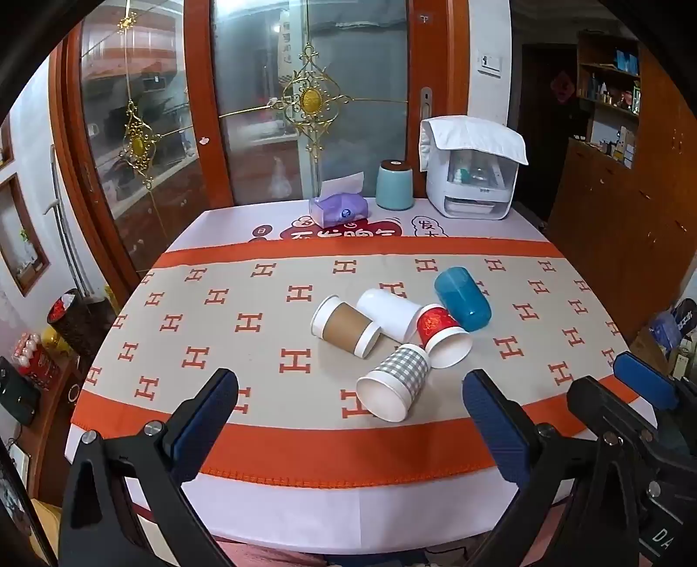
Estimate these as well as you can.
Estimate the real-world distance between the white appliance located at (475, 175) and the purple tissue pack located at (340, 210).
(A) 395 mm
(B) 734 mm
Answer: (A)
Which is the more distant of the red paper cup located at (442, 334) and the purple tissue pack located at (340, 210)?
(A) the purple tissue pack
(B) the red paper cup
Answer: (A)
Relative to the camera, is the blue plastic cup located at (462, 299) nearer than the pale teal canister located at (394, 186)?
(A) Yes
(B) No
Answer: (A)
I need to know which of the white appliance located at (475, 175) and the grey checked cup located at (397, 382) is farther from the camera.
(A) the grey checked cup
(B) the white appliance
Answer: (B)
